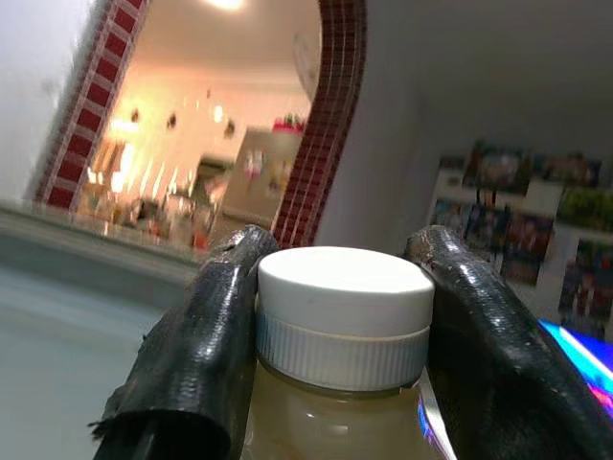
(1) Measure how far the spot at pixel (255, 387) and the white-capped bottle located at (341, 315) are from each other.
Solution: 0.023 m
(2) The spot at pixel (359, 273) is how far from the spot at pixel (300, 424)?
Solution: 0.029 m
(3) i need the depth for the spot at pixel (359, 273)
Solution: 0.074 m
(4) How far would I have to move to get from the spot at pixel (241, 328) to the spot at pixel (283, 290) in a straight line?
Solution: 0.009 m
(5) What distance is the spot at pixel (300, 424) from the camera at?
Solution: 0.067 m
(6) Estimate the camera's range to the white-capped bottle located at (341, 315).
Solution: 0.064 m
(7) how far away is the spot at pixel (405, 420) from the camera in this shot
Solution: 0.070 m
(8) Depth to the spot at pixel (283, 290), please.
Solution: 0.068 m
